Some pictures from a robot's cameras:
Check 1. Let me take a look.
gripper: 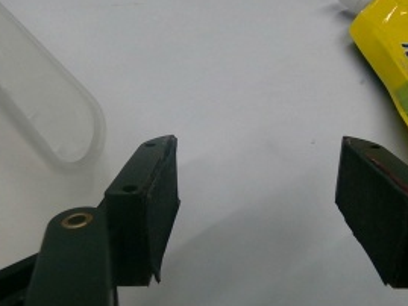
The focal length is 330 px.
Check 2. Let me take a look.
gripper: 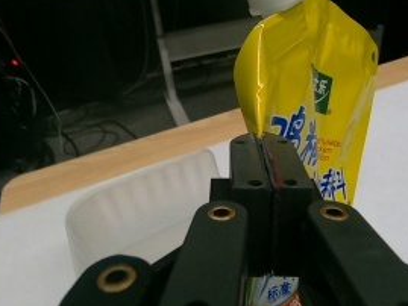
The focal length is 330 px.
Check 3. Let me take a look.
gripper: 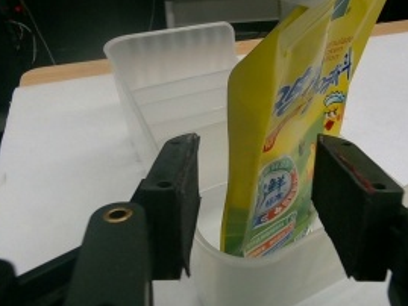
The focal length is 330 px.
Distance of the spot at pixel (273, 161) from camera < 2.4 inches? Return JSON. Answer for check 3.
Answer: {"answer": false}
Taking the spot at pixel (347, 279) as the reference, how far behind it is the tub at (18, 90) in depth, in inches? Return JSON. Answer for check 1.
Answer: {"answer_in": 2.4}
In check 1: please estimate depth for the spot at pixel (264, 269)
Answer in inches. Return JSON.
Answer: {"answer_in": 4.4}
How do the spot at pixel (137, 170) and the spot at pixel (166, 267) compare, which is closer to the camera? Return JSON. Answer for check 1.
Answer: {"answer": "spot at pixel (137, 170)"}
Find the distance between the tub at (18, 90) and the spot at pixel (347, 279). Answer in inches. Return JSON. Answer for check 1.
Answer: {"answer_in": 6.7}
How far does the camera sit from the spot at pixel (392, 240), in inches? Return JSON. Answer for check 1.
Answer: {"answer_in": 2.8}
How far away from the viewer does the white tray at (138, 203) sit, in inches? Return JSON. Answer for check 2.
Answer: {"answer_in": 11.0}
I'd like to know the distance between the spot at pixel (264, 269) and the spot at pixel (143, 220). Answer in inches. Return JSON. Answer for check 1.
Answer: {"answer_in": 2.3}
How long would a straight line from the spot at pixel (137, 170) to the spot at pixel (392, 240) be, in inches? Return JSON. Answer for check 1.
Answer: {"answer_in": 2.4}
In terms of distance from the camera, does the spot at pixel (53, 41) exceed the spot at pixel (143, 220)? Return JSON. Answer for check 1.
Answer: {"answer": true}
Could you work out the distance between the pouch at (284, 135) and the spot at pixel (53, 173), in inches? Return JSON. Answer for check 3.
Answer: {"answer_in": 8.8}
